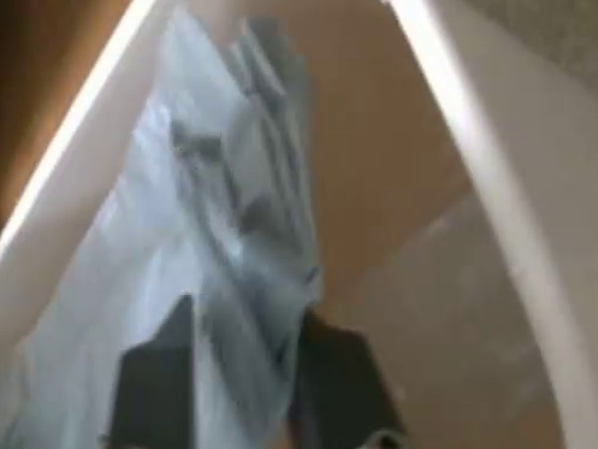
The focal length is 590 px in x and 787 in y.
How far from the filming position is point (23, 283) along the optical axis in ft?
0.72

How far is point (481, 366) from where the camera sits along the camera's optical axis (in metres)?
0.37

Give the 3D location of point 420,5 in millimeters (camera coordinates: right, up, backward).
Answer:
(20, 28, -106)

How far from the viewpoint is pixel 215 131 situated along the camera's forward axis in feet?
0.45

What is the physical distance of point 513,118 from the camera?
0.11 meters

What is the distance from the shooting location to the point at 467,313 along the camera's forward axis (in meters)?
0.38

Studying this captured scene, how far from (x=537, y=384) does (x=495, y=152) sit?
11.24 inches

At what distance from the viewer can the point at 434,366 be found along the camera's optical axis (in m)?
0.39

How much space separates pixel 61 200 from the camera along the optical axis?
7.71 inches

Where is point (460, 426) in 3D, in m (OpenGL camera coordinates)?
(0.097, -0.094, -0.378)

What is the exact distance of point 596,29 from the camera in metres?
0.34

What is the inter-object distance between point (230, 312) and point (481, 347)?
0.905ft

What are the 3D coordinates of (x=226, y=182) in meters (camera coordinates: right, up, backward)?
(-0.017, 0.007, -0.133)

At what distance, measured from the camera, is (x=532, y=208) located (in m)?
0.10

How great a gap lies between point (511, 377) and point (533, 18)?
152 millimetres

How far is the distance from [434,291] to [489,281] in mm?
33
